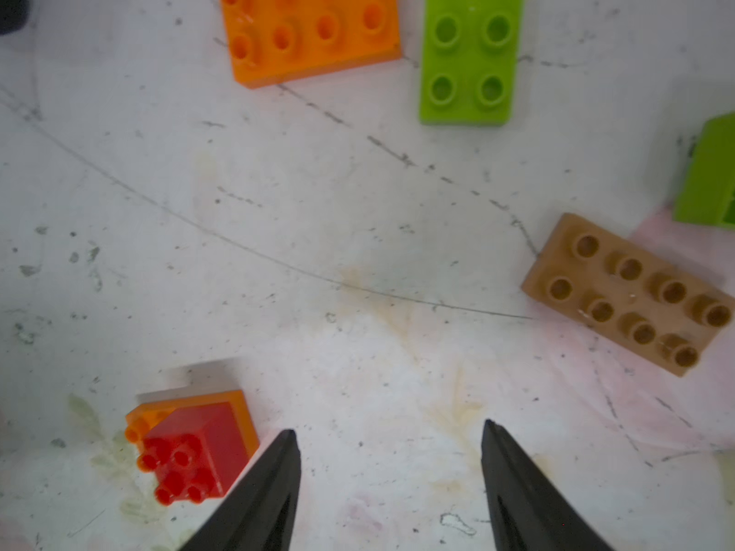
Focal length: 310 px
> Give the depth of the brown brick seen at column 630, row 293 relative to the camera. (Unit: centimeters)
Roughly 10.5cm
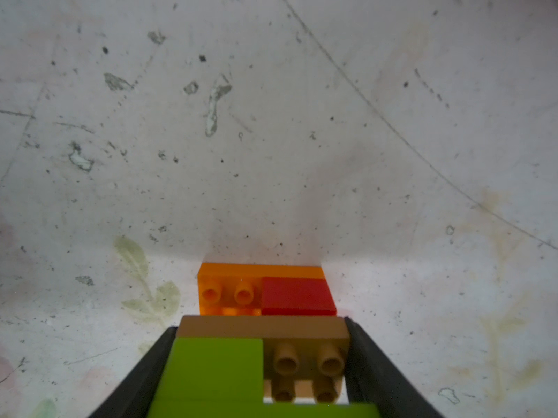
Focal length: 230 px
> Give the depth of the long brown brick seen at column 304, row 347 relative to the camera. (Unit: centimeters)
Roughly 8.7cm
